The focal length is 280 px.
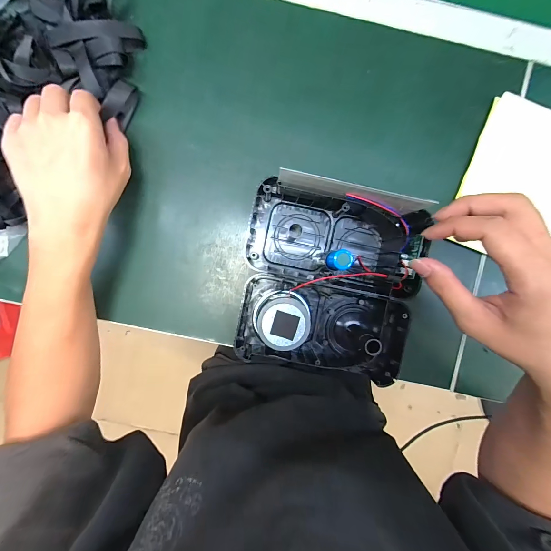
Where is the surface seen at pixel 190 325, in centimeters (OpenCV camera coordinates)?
(-10.1, 5.9, 33.0)

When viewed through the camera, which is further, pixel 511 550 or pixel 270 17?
pixel 270 17

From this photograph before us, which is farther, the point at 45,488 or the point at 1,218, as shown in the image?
the point at 1,218

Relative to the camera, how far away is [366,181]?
35.0 cm

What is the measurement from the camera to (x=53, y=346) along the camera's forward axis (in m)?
0.26

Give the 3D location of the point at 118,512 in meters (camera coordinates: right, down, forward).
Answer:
(-0.124, 0.188, 0.222)

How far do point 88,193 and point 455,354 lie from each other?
42.9 cm

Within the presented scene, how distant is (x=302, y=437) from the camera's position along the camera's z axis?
0.35 meters

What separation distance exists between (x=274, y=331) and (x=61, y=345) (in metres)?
0.20

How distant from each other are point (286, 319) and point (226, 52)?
1.068ft

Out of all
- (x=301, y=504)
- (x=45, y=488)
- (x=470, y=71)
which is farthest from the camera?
(x=470, y=71)

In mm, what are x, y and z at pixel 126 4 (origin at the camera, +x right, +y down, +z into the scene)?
(-167, -303, 313)

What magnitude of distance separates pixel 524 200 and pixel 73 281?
36.4cm

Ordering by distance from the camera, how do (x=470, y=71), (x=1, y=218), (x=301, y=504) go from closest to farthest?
(x=301, y=504)
(x=1, y=218)
(x=470, y=71)

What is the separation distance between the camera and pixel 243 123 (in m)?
0.35

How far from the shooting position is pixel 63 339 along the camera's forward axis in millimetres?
266

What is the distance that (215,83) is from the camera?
13.27 inches

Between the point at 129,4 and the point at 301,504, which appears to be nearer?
the point at 301,504

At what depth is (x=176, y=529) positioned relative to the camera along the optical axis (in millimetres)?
213

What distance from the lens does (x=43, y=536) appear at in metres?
0.20

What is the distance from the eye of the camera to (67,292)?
0.839 feet

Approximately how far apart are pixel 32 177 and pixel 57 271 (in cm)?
8.1

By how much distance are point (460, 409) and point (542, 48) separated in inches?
48.30
